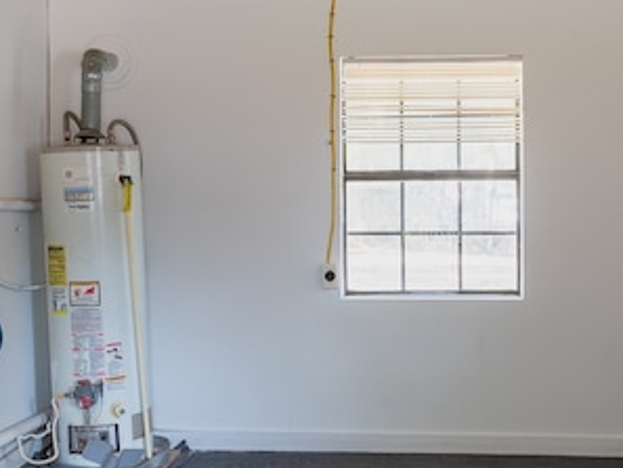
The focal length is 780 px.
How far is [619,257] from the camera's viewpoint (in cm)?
366

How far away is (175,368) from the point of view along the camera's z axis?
400cm

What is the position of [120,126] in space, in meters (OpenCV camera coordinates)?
(-0.93, -0.53, 3.97)

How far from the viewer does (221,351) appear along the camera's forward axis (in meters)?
3.96

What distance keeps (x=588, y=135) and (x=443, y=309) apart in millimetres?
1098

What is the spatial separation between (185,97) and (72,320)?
1197 mm

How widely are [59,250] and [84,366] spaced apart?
0.53 m

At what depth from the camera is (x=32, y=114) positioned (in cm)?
389

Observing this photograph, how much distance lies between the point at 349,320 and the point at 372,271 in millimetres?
281

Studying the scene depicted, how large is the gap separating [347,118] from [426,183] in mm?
517

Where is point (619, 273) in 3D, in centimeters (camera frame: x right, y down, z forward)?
(150, 19, 367)

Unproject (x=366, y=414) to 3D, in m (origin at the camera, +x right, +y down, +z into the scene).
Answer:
(0.28, 0.90, 3.87)

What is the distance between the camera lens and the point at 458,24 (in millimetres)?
3743

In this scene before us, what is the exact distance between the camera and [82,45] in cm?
401

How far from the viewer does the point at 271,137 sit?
12.7 ft

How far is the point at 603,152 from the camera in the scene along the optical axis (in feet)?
12.0

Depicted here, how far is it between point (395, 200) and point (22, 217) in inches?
70.1

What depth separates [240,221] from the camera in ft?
12.9
